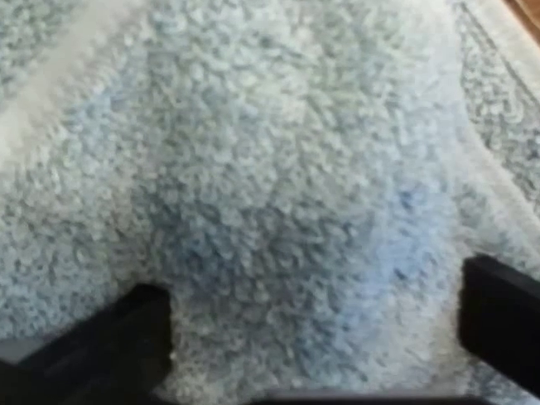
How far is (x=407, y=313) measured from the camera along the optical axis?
146 millimetres

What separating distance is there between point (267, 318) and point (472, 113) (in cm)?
6.7

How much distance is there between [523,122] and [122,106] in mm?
94

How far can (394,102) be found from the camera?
0.436 ft

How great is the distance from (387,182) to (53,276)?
0.245ft

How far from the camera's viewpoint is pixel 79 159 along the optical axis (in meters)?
0.124

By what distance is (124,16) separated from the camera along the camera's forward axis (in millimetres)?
122

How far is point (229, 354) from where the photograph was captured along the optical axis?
0.142 metres

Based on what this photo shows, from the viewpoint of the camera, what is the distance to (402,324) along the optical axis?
0.481 feet

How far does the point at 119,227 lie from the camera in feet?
0.429

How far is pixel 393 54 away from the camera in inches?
5.20

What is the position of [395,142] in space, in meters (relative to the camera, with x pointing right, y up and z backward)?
(0.026, 0.013, -0.134)

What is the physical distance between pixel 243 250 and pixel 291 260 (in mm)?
11

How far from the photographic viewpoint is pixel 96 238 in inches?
5.10

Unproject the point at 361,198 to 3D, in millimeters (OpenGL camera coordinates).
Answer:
(19, 1, -133)

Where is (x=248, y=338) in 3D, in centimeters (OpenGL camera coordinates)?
(-0.5, -3.1, -14.1)

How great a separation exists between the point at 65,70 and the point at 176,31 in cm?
2.4
